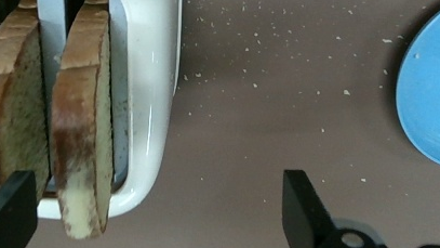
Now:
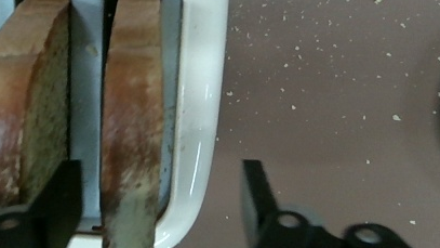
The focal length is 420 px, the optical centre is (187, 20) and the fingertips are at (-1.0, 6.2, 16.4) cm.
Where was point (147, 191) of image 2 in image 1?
[86, 173]
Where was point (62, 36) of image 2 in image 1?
[32, 51]
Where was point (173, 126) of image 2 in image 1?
[127, 115]
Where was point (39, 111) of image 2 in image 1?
[13, 114]
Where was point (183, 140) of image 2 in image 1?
[135, 126]
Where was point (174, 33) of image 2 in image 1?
[123, 44]
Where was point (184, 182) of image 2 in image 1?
[138, 158]
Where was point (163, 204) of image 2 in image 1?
[124, 175]
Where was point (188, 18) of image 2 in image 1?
[131, 33]
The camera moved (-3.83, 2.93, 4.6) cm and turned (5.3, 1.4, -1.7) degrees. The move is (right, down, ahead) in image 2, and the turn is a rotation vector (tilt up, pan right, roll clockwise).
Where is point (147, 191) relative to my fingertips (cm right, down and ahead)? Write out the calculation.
In image 1: (86, 173)
Lens distortion: small
Corrected for the turn = (86, 173) rotated by (-5.3, -1.4, 1.7) degrees = (66, 216)
Parallax in x = 66 - 147 = -81 px
Pixels from centre = 66 - 187 = -121 px
Depth = (focal length × move right - pixels from centre × move ahead) / parallax = (420 × (-3.83) - (-121) × 4.6) / (-81) = (-1608.6 - (-556.6)) / (-81) = -1052 / (-81) = 13.0 cm
Right of the camera = (x - centre x) × depth / focal length = (147 - 187) × 13.0 / 420 = -1.2 cm
Down from the camera = (y - centre y) × depth / focal length = (191 - 20) × 13.0 / 420 = 5.3 cm
Offset = (right, down, depth) - fingertips = (-1.2, 5.3, 13.0) - (-1.0, 6.2, 16.4) = (-0.2, -0.9, -3.4) cm
Would closing now pinch that exact spot? maybe
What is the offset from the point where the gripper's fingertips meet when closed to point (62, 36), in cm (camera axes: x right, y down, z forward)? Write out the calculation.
In image 1: (32, 51)
Lens distortion: small
Corrected for the turn = (32, 51) rotated by (-5.3, -1.4, 1.7) degrees = (17, 86)
Parallax in y = 86 - 36 = 50 px
Pixels from centre = 86 - 20 = 66 px
Depth = (focal length × move down - pixels from centre × move ahead) / parallax = (420 × 2.93 - 66 × 4.6) / 50 = (1230.6 - 303.6) / 50 = 927 / 50 = 18.5 cm
Right of the camera = (x - centre x) × depth / focal length = (62 - 187) × 18.5 / 420 = -5.5 cm
Down from the camera = (y - centre y) × depth / focal length = (36 - 20) × 18.5 / 420 = 0.7 cm
Offset = (right, down, depth) - fingertips = (-5.5, 0.7, 18.5) - (-1.0, 6.2, 16.4) = (-4.5, -5.5, 2.1) cm
Would closing now pinch that exact spot? no
